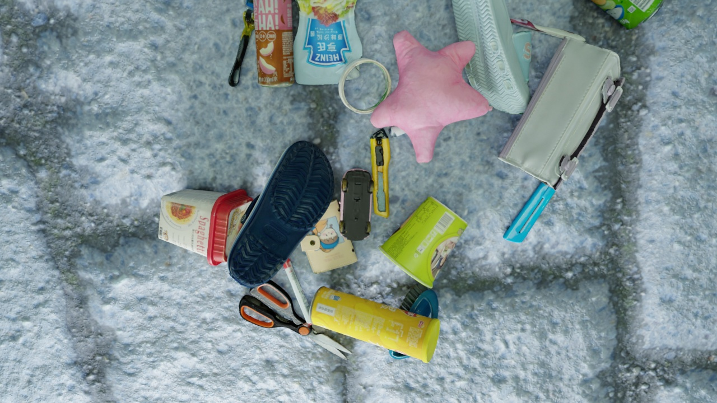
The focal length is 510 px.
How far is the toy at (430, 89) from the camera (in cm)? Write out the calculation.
Edge pixels: (417, 41), (418, 162)
Physical size across the view: about 18.7 cm
Size in the image = sqrt((418 - 417)^2 + (162 - 41)^2) = 121 px
Depth = focal length * physical size / size in the image = 510 * 18.7 / 121 = 78.8 cm
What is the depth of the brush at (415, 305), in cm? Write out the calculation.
Edge pixels: (434, 291), (389, 353)
Physical size across the view: about 13.4 cm
Size in the image = sqrt((434 - 389)^2 + (353 - 291)^2) = 77 px
Depth = focal length * physical size / size in the image = 510 * 13.4 / 77 = 88.8 cm
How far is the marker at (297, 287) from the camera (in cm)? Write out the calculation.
Edge pixels: (285, 261), (311, 323)
Physical size across the view: about 11.9 cm
Size in the image = sqrt((311 - 285)^2 + (323 - 261)^2) = 67 px
Depth = focal length * physical size / size in the image = 510 * 11.9 / 67 = 90.6 cm
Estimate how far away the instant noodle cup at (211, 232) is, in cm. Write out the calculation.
Edge pixels: (161, 200), (252, 200)
Physical size across the view: about 15.1 cm
Size in the image = 252 - 161 = 91 px
Depth = focal length * physical size / size in the image = 510 * 15.1 / 91 = 84.6 cm
